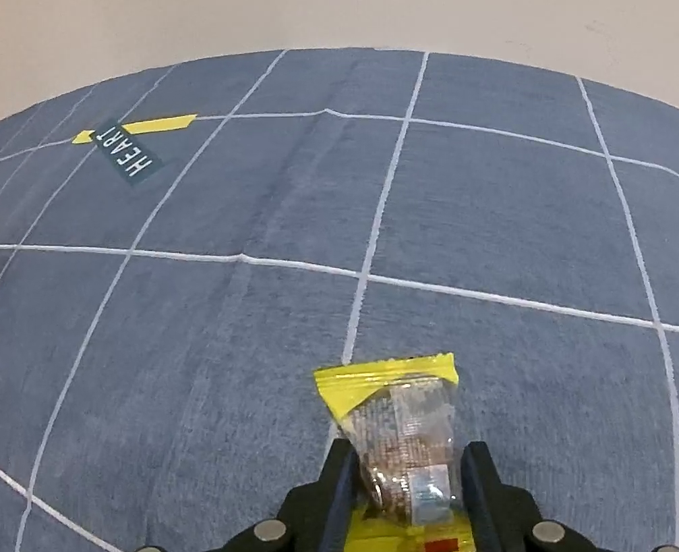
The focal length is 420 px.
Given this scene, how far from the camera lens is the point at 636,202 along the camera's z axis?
0.603ft

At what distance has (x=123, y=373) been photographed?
154 mm

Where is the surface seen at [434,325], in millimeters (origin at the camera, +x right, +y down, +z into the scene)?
(35, 18, 149)

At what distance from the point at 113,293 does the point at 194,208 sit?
61 mm

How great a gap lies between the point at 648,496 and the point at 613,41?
331 millimetres

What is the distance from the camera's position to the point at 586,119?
0.777 ft

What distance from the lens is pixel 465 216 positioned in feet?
0.602

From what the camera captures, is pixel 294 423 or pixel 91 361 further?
pixel 91 361

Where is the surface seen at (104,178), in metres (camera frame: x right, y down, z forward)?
(-0.167, -0.074, 0.254)

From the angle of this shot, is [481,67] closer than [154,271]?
No

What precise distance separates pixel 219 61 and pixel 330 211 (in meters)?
0.265

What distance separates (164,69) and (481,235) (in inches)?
14.84

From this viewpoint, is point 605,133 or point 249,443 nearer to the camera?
point 249,443

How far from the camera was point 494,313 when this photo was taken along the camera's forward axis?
149 mm

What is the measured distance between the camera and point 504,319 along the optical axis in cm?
14.7

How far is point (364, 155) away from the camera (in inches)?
8.68

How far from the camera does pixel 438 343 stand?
0.144m

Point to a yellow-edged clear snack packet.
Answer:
(406, 436)
